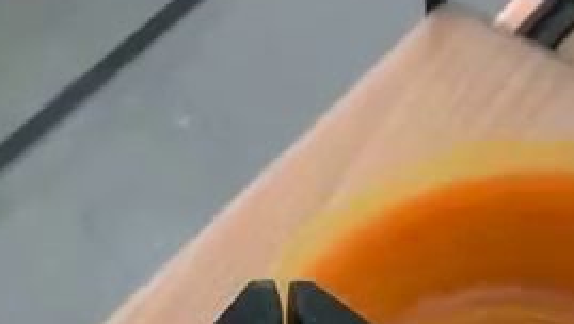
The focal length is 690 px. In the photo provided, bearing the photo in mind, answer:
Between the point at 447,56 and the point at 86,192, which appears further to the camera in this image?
the point at 86,192

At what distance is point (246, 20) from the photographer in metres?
1.634

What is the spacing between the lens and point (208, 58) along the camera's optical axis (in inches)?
62.43

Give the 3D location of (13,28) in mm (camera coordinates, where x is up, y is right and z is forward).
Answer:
(350, -716, 1760)

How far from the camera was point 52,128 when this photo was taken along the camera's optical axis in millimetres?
1542

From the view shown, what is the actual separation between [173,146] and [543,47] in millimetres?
1259

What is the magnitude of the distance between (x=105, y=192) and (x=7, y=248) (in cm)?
23.4

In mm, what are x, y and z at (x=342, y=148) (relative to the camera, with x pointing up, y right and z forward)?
(4, 18, 234)

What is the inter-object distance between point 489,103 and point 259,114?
124.6 cm

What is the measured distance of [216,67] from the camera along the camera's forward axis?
5.135ft

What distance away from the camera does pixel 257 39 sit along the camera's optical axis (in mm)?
1591

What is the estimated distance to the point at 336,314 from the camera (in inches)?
3.58

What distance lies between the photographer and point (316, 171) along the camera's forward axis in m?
0.231

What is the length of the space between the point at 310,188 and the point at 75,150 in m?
1.357

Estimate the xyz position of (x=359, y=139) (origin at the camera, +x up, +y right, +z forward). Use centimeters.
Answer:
(0.7, 2.4, 23.5)

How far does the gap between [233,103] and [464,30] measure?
1.264 meters

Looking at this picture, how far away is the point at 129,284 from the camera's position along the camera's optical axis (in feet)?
4.237

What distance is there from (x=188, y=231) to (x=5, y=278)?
39.0 centimetres

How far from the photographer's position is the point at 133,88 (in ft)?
5.156
